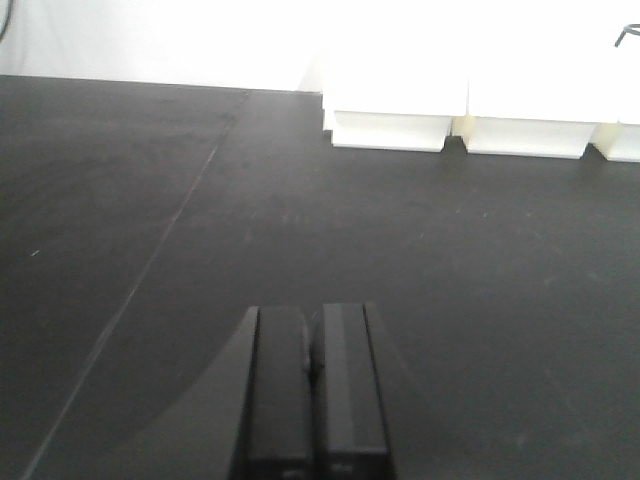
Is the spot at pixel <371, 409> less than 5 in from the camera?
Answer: yes
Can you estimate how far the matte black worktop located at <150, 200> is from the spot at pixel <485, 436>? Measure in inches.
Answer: 13.3 in
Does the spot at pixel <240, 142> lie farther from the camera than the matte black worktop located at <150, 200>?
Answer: yes
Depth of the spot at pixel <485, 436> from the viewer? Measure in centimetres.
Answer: 26.7 cm
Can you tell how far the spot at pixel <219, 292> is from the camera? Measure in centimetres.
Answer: 35.7 cm
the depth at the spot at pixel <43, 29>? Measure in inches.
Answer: 29.2 in
